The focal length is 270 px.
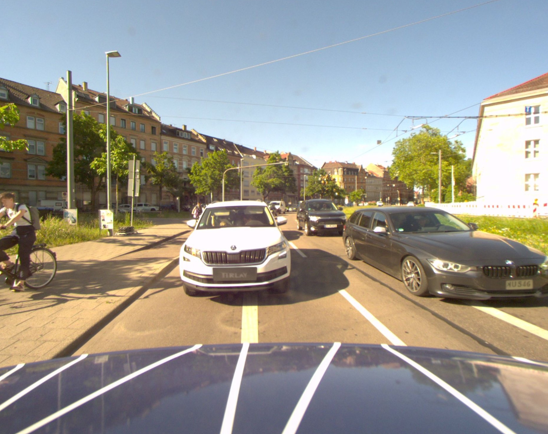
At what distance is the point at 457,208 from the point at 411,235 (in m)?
26.0

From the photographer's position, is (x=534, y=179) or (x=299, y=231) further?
(x=534, y=179)

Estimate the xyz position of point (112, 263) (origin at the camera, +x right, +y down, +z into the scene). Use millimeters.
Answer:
(-4633, 1337, 7246)

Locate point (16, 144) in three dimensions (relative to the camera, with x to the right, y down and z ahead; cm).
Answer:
(-1007, -282, 939)

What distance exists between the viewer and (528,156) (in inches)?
1252

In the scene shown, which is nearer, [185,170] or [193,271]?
[193,271]

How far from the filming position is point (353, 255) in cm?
707

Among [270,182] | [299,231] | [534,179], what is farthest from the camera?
[270,182]

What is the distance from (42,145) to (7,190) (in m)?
7.85

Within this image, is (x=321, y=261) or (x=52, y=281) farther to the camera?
(x=321, y=261)

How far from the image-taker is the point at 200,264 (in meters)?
3.89

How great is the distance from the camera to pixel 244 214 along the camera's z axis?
559cm

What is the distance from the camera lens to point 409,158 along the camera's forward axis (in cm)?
6120

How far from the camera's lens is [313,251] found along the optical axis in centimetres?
943

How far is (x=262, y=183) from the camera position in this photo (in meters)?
56.0

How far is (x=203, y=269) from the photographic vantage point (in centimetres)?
391

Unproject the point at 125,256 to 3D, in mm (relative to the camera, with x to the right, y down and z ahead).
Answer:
(-4900, 1297, 8403)

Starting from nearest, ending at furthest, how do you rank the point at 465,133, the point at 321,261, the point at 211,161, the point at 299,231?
the point at 321,261, the point at 299,231, the point at 465,133, the point at 211,161

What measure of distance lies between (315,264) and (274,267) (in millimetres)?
3602

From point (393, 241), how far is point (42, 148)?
49.5 metres

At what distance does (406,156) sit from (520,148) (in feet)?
100

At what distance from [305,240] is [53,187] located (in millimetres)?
43849

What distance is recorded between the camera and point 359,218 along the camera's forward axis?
703cm
